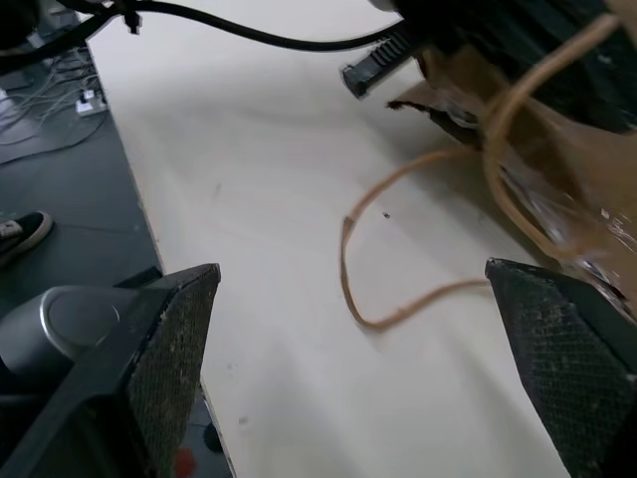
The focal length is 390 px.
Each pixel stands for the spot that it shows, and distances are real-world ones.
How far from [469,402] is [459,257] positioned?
6.6 centimetres

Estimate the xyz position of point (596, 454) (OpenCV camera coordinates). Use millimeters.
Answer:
(46, 35, 63)

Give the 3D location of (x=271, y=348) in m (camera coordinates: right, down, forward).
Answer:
(-0.018, 0.046, 0.167)

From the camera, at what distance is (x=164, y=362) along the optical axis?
0.229 ft

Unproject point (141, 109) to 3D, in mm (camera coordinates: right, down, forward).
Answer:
(-120, -91, 273)

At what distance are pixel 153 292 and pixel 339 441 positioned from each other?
3.98 inches

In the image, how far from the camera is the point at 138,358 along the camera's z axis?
0.202 ft

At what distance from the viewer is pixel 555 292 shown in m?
0.075

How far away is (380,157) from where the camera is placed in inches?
8.93

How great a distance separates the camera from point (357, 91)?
0.581 ft

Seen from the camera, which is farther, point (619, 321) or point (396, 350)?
point (396, 350)

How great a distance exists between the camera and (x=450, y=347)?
16.3 cm

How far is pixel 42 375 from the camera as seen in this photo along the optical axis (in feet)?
1.002

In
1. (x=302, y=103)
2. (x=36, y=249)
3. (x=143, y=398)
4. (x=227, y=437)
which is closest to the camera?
(x=143, y=398)

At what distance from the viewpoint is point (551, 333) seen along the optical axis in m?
0.075

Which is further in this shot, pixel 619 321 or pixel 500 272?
pixel 500 272

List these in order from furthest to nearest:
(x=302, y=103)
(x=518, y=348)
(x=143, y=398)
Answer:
(x=302, y=103)
(x=518, y=348)
(x=143, y=398)

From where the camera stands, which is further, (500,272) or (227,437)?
(227,437)

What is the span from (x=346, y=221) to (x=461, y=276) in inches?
2.43

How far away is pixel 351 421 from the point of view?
0.148 metres

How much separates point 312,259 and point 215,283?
0.095 metres

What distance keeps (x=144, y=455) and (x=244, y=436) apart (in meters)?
0.095

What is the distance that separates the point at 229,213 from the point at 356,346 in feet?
0.330
